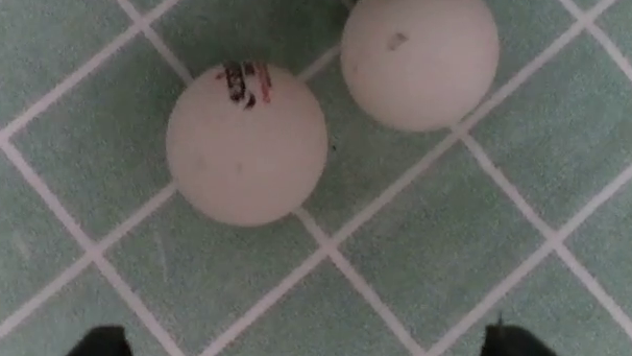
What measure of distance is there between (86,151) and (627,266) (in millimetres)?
147

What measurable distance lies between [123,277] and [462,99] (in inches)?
3.83

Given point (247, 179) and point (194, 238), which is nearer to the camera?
point (247, 179)

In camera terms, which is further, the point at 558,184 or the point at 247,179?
the point at 558,184

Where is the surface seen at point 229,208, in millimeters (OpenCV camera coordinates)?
(-20, 7, 219)

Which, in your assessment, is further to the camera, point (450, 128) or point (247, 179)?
point (450, 128)

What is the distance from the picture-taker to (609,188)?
258 mm

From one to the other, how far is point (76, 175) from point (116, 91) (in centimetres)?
2.5

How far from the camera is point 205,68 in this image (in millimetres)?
253

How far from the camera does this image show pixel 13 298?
24.0 cm

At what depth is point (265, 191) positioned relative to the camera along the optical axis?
0.216m

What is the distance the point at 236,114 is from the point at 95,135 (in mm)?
54

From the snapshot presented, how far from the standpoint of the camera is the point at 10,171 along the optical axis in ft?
0.801

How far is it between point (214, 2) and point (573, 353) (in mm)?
134

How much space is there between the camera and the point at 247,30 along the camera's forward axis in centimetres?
25.5

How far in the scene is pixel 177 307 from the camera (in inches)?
9.56

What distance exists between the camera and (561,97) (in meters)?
0.260

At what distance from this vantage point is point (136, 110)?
24.9cm

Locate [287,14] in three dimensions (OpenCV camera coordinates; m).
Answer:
(-0.008, -0.045, 0.256)

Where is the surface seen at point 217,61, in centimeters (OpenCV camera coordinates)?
(-2.7, -3.2, 25.3)
